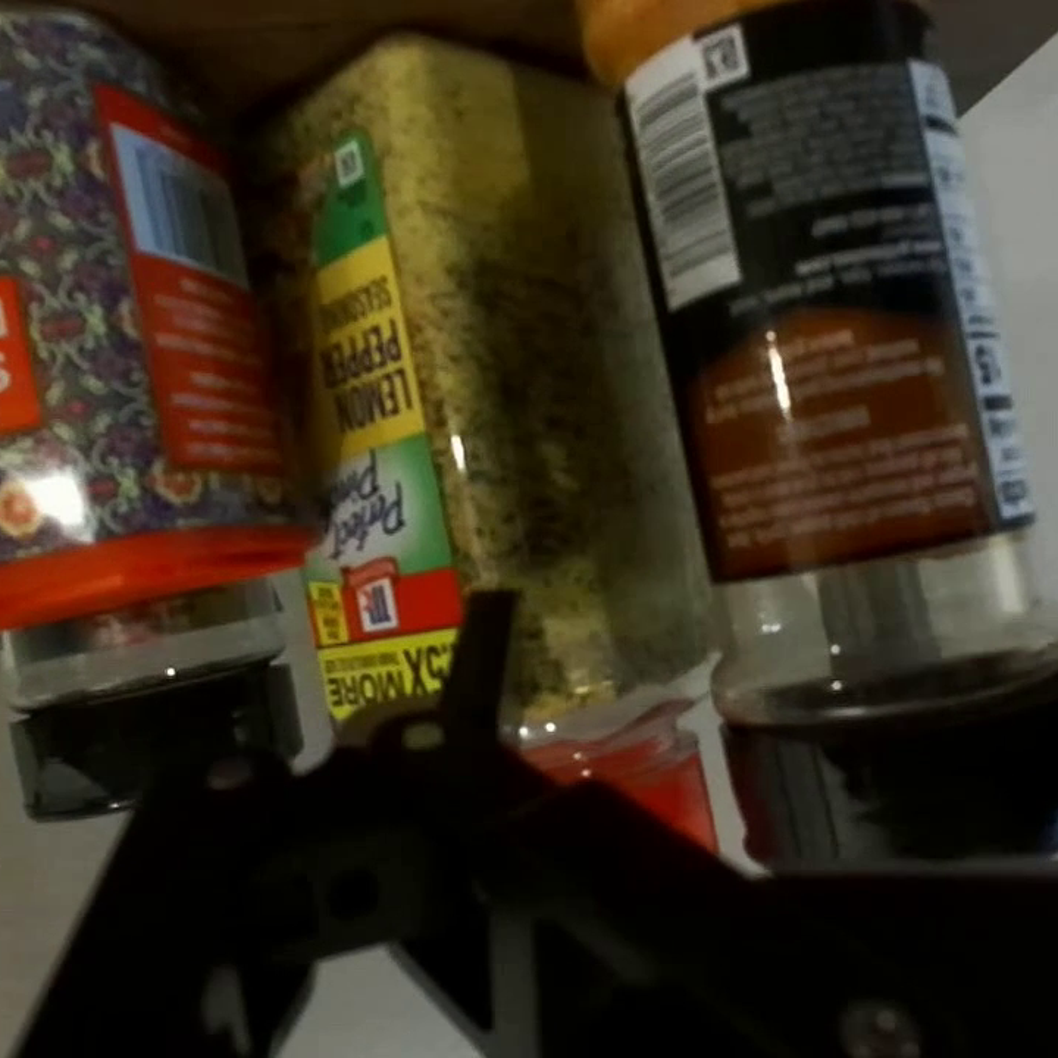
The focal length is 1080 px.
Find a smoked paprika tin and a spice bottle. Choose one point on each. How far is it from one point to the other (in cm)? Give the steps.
Smoked paprika tin: pixel (8, 343), depth ≈ 14.5 cm
Spice bottle: pixel (897, 641), depth ≈ 14.0 cm
Offset in the image plane ≈ 12.5 cm
Depth offset = 14.5 - 14.0 = 0.5 cm
Distance = √(offset in the image plane² + depth offset²) = √(12.5² + 0.5²) = 12.5 cm
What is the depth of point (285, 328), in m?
0.185
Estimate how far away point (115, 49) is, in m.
0.156
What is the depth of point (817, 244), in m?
0.143
